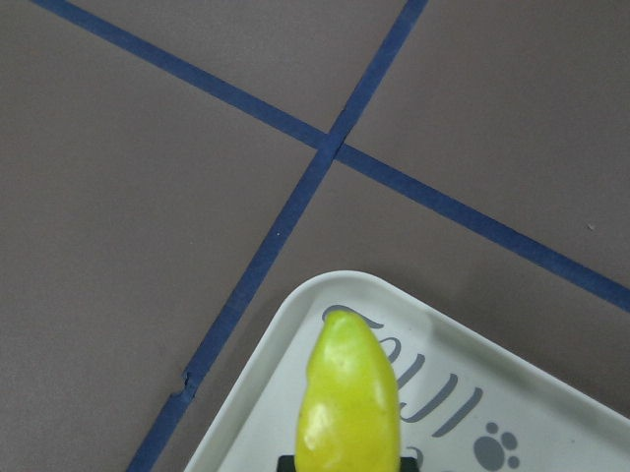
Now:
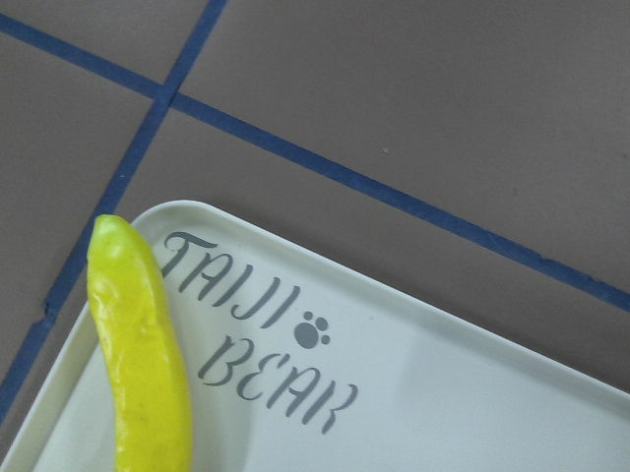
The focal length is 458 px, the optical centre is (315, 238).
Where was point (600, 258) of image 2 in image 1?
out of view
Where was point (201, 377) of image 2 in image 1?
out of view
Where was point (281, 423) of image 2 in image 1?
out of view
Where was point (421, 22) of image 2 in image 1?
out of view
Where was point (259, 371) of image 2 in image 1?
out of view
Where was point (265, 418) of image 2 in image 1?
out of view
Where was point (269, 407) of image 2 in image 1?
out of view
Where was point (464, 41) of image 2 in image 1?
out of view
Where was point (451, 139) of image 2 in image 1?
out of view
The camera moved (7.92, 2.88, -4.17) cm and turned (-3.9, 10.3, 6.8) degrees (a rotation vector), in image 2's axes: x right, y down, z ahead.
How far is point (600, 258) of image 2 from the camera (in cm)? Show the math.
In image 1: out of view, so can't triangulate
Depth ≈ 27.7 cm
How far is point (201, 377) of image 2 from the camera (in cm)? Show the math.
In image 1: out of view, so can't triangulate
Depth ≈ 24.8 cm
